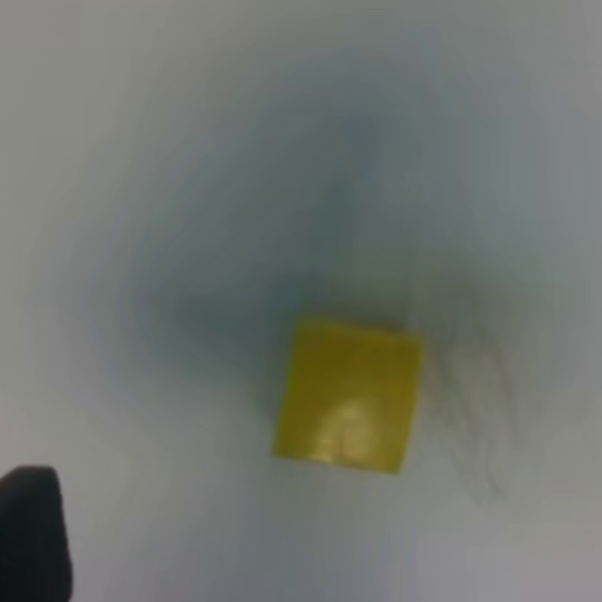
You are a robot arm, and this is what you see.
The yellow cube at [353, 375] lies at roughly 24.9 centimeters from the camera.
In reality, the yellow cube at [353, 375] is 3.9 centimeters wide.
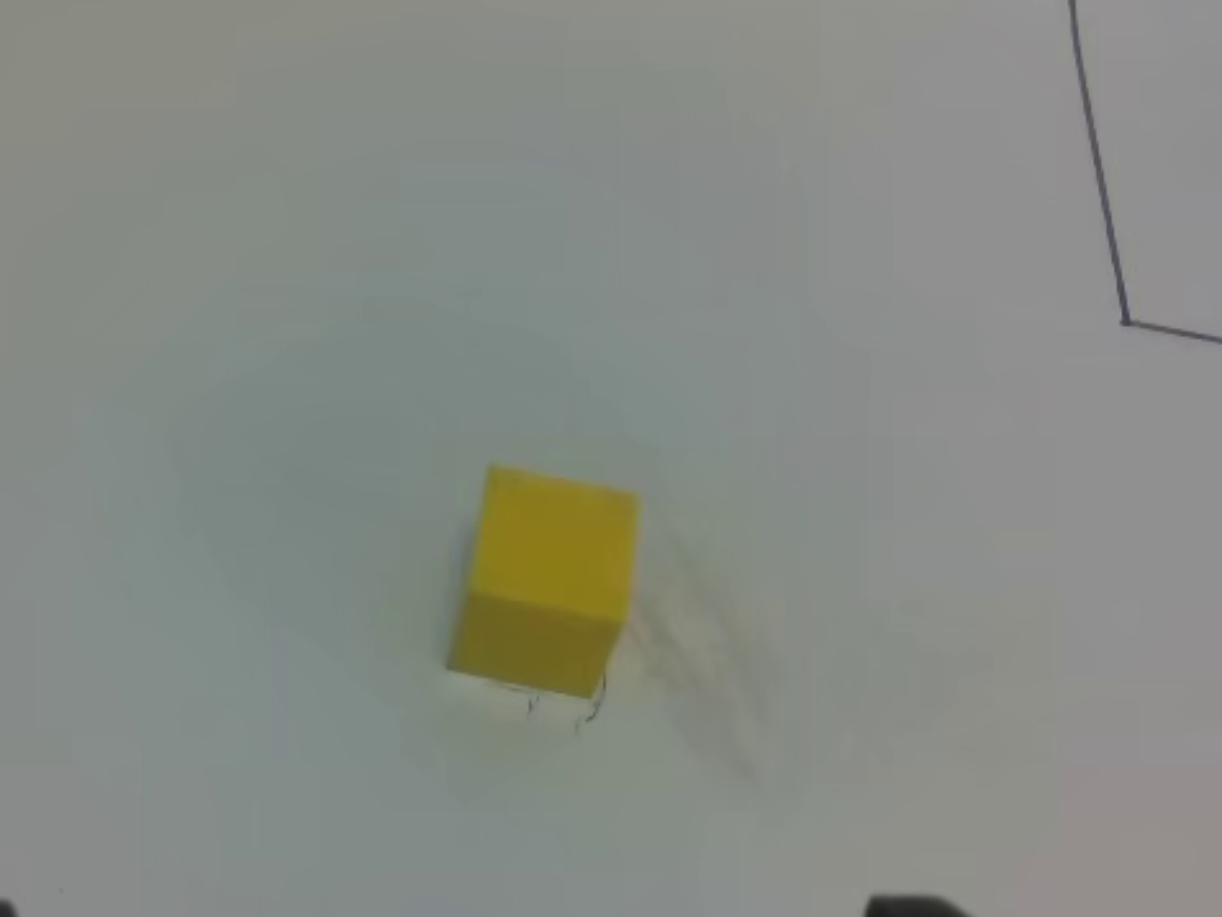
The yellow cube at [545, 604] lies at roughly 36.0 centimeters from the camera.
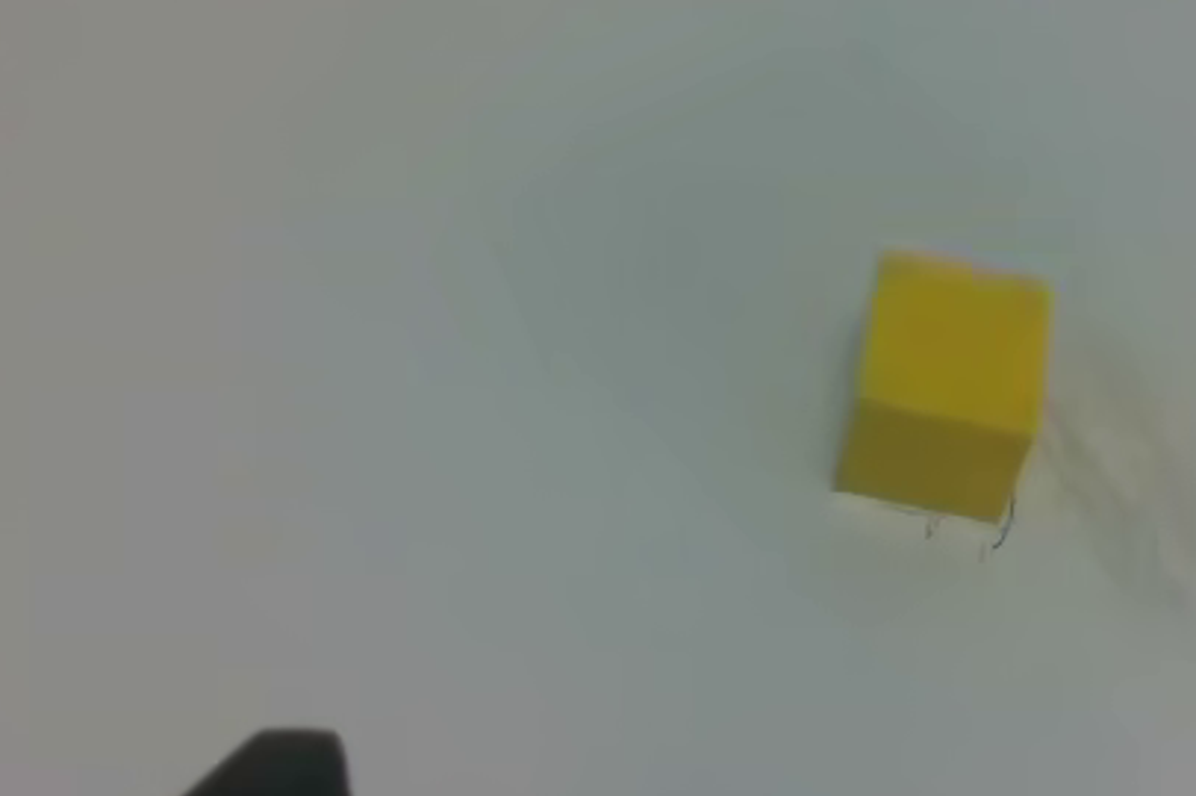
The yellow cube at [950, 390] lies at roughly 36.5 centimeters from the camera.
